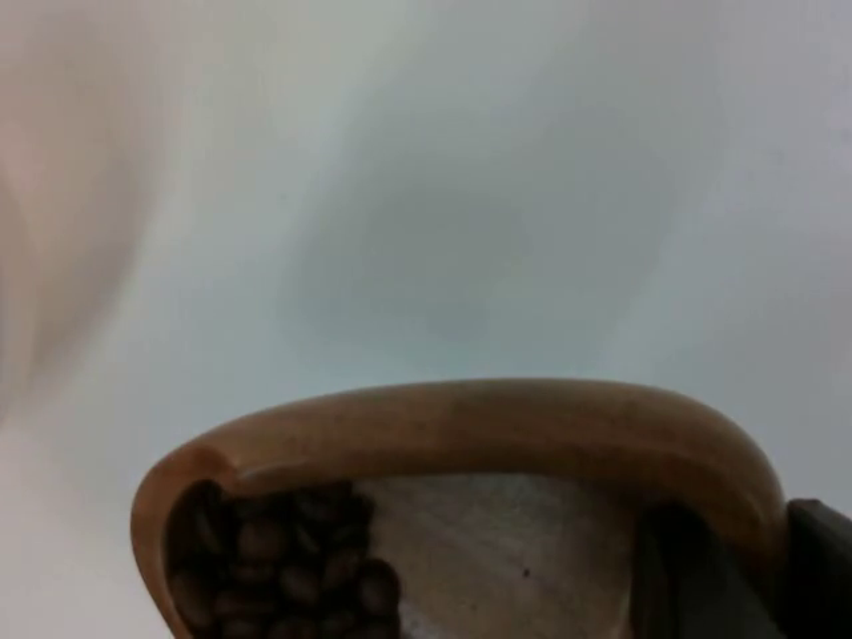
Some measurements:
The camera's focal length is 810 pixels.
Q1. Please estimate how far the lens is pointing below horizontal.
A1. 86 deg.

